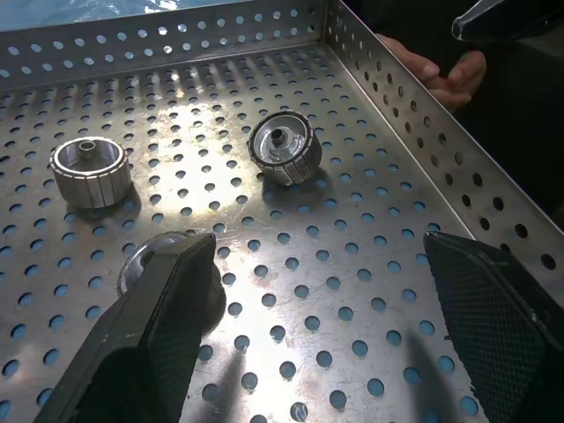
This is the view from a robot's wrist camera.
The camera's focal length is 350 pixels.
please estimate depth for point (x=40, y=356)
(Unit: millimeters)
143
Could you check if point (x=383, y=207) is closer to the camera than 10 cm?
no
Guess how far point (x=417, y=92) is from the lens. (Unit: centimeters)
19.5
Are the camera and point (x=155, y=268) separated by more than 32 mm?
yes
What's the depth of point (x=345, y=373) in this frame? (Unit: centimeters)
13.5
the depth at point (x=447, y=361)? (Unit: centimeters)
13.5
